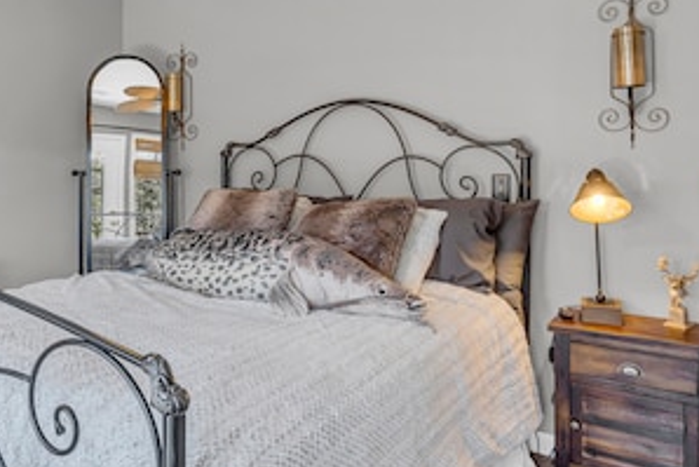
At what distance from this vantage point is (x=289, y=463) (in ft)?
4.56

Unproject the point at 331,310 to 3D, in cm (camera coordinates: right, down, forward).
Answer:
(-8, 27, 249)

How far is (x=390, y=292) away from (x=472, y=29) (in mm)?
1446

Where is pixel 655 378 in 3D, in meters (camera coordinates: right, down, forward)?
(1.02, 0.49, 2.76)

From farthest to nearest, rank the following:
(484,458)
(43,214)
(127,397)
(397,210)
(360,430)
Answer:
(43,214)
(397,210)
(484,458)
(360,430)
(127,397)

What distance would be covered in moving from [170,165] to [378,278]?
201cm

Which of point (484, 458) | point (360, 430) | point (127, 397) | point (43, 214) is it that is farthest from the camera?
point (43, 214)

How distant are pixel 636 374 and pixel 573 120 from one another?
1.03 metres

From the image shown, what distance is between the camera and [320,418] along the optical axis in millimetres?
1575

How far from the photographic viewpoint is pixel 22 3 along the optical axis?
137 inches

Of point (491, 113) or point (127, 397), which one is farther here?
point (491, 113)

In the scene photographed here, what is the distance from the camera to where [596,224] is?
10.0 feet

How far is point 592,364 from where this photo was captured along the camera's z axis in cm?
284

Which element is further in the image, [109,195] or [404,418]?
[109,195]

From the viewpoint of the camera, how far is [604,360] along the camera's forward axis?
2.82 metres

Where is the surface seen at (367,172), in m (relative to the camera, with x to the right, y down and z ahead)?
(0.06, -0.31, 3.55)

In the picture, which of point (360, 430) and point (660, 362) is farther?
point (660, 362)

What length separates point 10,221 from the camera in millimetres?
3534

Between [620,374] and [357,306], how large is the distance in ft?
3.28

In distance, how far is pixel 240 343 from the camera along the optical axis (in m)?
1.98

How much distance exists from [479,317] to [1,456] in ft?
5.78

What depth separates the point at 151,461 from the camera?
1247 mm

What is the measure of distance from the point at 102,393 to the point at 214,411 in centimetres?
24
